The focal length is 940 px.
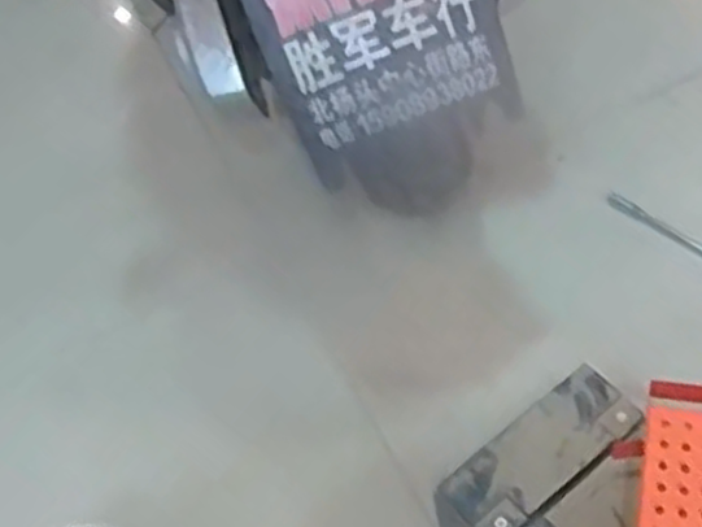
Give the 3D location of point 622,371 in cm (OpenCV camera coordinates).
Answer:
(30.6, 12.3, 104.1)

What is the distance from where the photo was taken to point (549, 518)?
729mm

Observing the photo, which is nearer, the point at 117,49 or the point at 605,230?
the point at 605,230

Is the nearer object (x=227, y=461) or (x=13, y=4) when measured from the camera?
(x=227, y=461)

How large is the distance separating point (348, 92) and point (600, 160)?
513 millimetres

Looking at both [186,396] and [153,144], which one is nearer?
[186,396]

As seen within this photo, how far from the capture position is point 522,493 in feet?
2.461

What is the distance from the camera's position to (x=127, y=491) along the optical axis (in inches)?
44.61

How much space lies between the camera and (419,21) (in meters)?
0.821

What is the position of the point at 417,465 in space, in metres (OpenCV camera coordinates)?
(0.075, 0.226, 1.055)

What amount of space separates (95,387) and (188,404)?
0.394 feet

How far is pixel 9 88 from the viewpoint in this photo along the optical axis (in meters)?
1.585

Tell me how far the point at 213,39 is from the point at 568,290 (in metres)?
0.502

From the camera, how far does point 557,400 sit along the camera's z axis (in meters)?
0.801

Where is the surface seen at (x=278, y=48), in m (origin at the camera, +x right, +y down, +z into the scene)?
(-0.063, -0.191, 0.849)

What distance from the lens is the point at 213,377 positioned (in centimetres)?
119.1

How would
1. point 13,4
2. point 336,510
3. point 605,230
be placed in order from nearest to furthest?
point 336,510 < point 605,230 < point 13,4

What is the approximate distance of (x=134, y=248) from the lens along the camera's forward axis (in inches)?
51.16

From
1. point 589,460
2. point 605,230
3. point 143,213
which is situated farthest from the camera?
point 143,213

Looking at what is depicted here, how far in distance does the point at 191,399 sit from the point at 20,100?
660 mm

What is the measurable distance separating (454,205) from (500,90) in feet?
1.254

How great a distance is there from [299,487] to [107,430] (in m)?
0.256

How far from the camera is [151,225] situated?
1.310 meters
